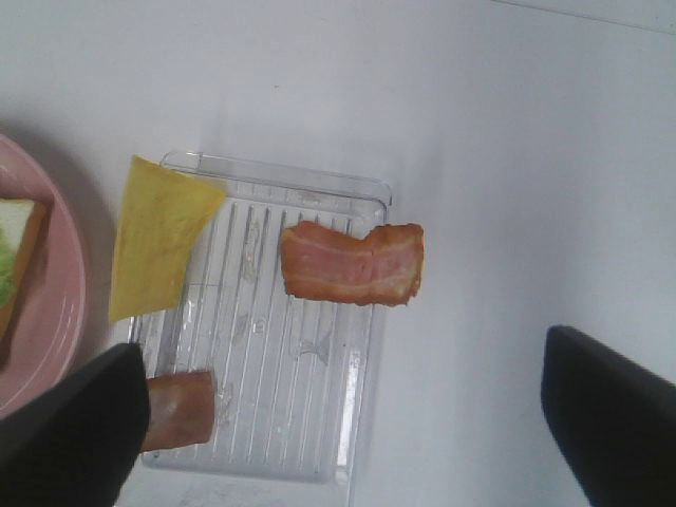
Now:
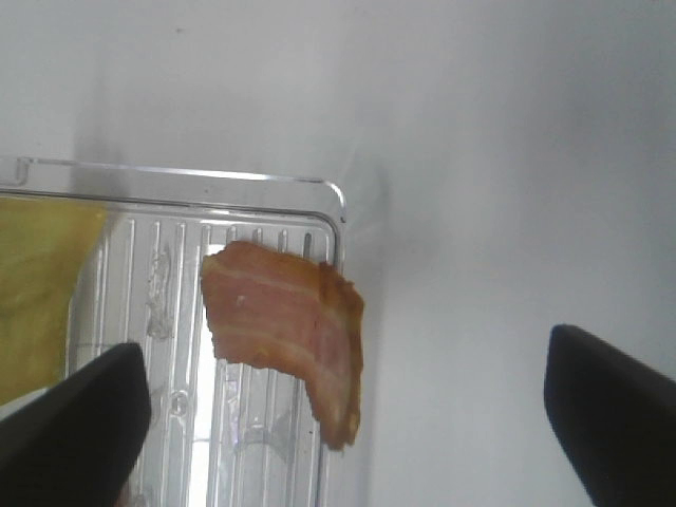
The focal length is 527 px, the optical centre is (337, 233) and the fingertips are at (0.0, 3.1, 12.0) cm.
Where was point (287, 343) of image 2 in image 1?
[337, 285]
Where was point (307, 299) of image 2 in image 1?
[351, 258]
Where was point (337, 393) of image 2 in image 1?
[400, 281]
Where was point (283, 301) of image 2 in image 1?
[334, 260]
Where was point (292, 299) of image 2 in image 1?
[340, 258]
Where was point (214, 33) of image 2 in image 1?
[299, 89]
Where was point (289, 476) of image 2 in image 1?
[328, 373]
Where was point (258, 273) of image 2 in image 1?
[318, 241]
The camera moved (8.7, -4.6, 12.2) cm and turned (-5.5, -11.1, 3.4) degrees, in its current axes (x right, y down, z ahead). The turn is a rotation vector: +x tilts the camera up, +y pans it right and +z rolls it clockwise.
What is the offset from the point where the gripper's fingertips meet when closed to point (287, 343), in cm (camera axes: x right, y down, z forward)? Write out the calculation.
Same point in image 1: (337, 285)
Lens distortion: small
With the camera's turn undone = (337, 285) rotated by (5.5, 11.1, -3.4) degrees = (442, 231)
Shift in x = 442 − 287 = 155 px
Pixels from centre = 442 − 337 = 105 px
Depth = (focal length × move right − pixels from centre × move ahead) / shift = (527 × 8.7 − 105 × 12.2) / 155 = (4584.9 − 1281) / 155 = 3303.9 / 155 = 21.3 cm
Right of the camera = (x − centre x) × depth / focal length = (287 − 337) × 21.3 / 527 = -2.0 cm
Down from the camera = (y − centre y) × depth / focal length = (343 − 233) × 21.3 / 527 = 4.4 cm
From the fingertips = (right, down, depth) − fingertips = (-2.0, 4.4, 21.3) − (0.0, 3.1, 12.0) = (-2.0, 1.3, 9.3) cm
Between the fingers? no
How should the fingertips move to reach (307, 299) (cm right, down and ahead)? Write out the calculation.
Same point in image 1: (351, 258)
Lens distortion: small
With the camera's turn undone = (351, 258) rotated by (5.5, 11.1, -3.4) degrees = (455, 203)
Shift in x = 455 − 307 = 148 px
Pixels from centre = 455 − 337 = 118 px
Depth = (focal length × move right − pixels from centre × move ahead) / shift = (527 × 8.7 − 118 × 12.2) / 148 = (4584.9 − 1439.6) / 148 = 3145.3 / 148 = 21.3 cm
Right of the camera = (x − centre x) × depth / focal length = (307 − 337) × 21.3 / 527 = -1.2 cm
Down from the camera = (y − centre y) × depth / focal length = (299 − 233) × 21.3 / 527 = 2.7 cm
From the fingertips = (right, down, depth) − fingertips = (-1.2, 2.7, 21.3) − (0.0, 3.1, 12.0) = (-1.2, -0.4, 9.3) cm
Between the fingers? no
